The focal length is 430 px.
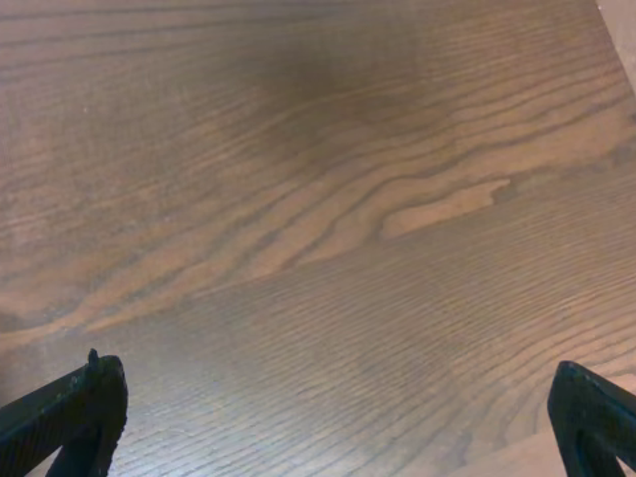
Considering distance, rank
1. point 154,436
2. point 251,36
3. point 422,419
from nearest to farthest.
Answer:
point 154,436 → point 422,419 → point 251,36

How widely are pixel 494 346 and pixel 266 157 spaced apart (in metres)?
0.232

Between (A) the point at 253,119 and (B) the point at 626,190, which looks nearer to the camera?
(A) the point at 253,119

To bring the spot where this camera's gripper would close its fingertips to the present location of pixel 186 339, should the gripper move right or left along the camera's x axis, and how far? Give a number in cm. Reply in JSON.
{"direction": "left", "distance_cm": 9.6}

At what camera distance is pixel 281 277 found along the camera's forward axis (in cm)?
32.1

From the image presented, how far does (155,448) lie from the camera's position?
0.294 m

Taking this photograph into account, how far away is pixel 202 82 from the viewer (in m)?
0.335

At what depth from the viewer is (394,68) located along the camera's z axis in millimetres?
357

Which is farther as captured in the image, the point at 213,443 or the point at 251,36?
the point at 251,36

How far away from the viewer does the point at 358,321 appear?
0.323 m

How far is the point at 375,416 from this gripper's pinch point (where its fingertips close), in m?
0.242

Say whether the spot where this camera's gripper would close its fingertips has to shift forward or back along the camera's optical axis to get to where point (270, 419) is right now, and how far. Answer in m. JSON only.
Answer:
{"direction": "forward", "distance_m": 0.210}

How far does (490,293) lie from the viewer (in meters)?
0.338

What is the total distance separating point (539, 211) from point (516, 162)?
0.151 ft

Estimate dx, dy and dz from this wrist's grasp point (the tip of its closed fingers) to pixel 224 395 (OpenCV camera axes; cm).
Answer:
(-6.9, 7.6, 20.9)

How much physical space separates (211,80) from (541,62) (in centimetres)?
28.9

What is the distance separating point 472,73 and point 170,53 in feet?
0.820

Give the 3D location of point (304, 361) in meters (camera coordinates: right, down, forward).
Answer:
(-0.010, 0.089, 0.314)

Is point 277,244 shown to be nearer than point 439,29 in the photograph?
Yes

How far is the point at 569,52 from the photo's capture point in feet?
1.250

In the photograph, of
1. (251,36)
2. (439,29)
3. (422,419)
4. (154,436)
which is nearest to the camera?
(154,436)

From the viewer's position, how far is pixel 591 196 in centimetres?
36.2

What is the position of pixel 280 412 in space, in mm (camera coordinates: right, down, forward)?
(-26, 124, 307)

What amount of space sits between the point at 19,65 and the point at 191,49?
12.3 cm

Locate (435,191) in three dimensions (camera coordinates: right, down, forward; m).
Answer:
(0.096, -0.038, 0.345)

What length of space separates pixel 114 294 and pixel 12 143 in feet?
0.430

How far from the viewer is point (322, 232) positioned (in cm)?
32.9
